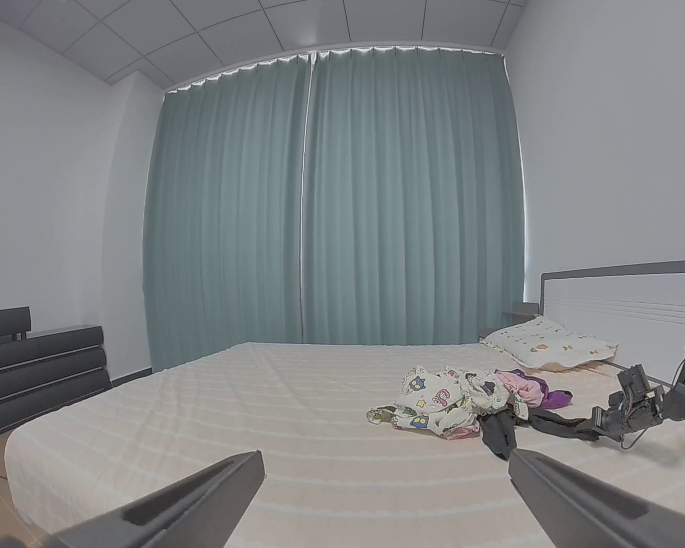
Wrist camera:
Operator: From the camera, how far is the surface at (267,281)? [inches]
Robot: 83.8 in or so.
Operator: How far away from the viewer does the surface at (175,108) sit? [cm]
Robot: 243.9 cm.
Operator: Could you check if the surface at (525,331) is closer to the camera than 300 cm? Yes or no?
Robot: yes
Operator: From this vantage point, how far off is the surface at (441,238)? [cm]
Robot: Close to 191.6 cm.
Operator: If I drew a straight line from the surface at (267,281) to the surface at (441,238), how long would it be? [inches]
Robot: It comes to 53.2 in.
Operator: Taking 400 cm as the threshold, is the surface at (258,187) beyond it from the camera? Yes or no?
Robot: no
